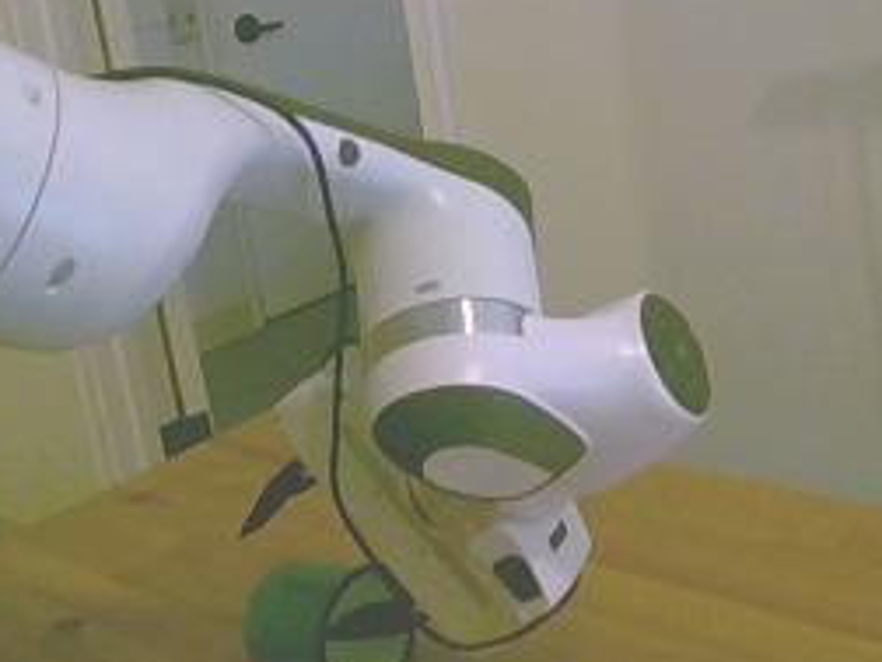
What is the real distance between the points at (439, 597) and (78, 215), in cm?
41.7
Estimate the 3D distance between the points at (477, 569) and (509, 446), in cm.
16.4
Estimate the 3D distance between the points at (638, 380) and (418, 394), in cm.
11.1
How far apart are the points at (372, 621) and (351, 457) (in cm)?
12.6
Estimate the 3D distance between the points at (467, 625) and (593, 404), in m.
0.222
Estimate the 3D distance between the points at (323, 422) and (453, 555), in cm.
10.9
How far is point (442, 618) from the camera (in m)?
0.837
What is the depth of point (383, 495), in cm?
81.9
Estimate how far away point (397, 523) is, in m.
0.823
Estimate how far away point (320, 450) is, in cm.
82.7
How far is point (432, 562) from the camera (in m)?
0.823
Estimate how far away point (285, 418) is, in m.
0.829
